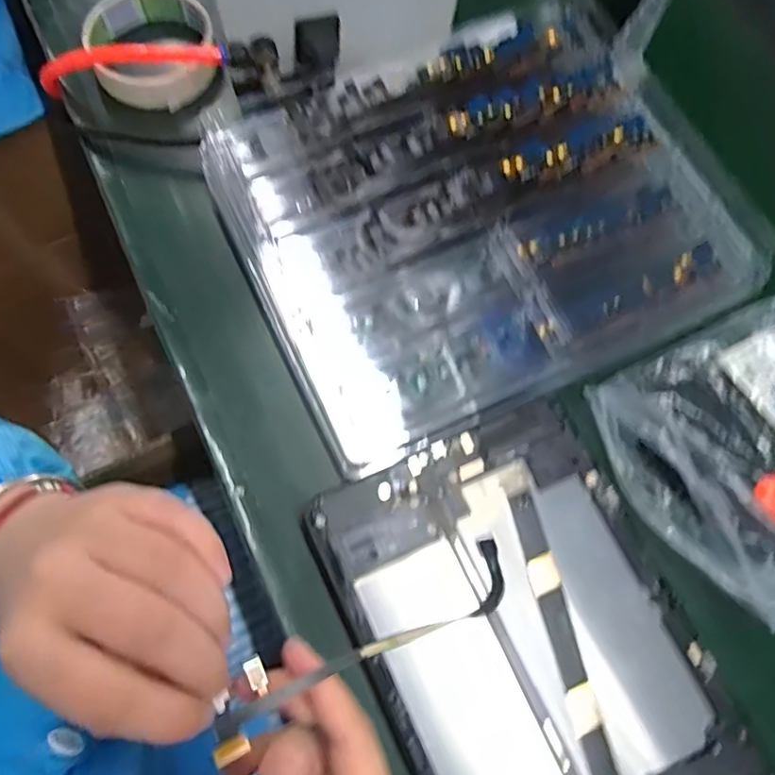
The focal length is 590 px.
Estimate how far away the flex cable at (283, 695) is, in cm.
21.0
